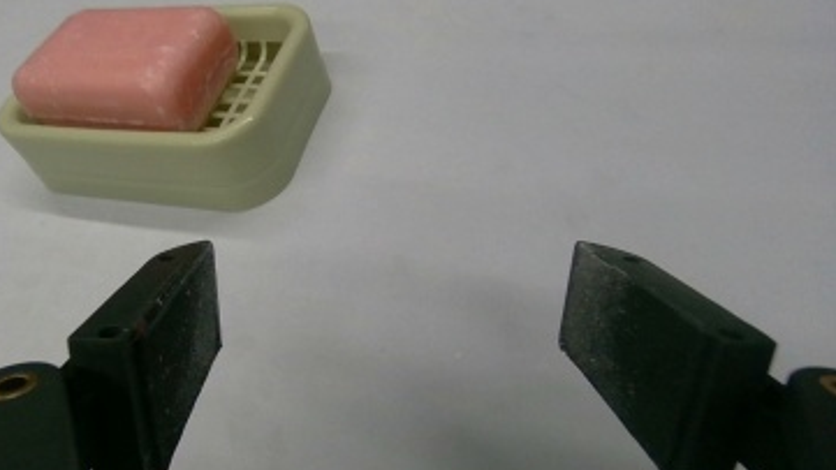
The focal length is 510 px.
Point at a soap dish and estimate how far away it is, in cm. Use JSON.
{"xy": [265, 140], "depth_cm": 17.5}
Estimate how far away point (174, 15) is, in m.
0.192
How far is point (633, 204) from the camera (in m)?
0.158
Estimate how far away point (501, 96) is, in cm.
19.7
